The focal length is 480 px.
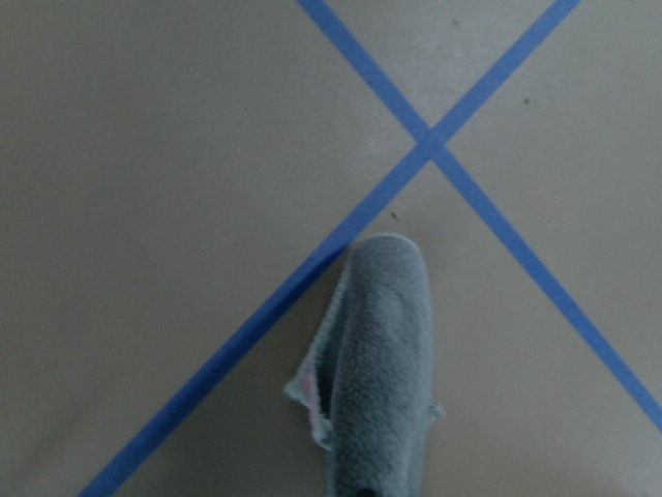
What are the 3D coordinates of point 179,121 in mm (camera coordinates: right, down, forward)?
(-63, -52, 197)

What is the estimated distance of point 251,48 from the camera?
0.673 ft

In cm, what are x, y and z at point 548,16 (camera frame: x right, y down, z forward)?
(11.4, -12.1, 25.0)

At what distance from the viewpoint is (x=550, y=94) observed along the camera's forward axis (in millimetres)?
251

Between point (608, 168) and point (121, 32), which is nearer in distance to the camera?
point (121, 32)

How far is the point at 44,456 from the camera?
186 millimetres

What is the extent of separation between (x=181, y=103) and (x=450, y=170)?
5.04 inches

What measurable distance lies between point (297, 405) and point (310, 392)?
0.010 meters

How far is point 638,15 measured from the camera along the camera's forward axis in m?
0.268

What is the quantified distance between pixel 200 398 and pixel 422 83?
0.176 meters

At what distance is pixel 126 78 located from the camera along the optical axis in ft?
0.626

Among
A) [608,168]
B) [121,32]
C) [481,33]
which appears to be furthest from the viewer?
[608,168]

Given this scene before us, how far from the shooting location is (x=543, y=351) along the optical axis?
0.255m

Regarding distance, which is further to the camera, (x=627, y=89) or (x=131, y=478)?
(x=627, y=89)

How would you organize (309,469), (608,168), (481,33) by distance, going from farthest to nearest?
(608,168) > (481,33) > (309,469)

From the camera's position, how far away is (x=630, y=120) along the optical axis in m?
0.268

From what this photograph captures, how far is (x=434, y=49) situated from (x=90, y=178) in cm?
16.6

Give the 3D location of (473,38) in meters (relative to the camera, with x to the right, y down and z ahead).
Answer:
(0.070, -0.103, 0.237)

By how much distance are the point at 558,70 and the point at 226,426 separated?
0.242 meters

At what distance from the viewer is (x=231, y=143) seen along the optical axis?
20.4cm

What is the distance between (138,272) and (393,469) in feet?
0.402

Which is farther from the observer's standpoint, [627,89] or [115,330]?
[627,89]

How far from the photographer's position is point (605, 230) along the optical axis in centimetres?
26.5
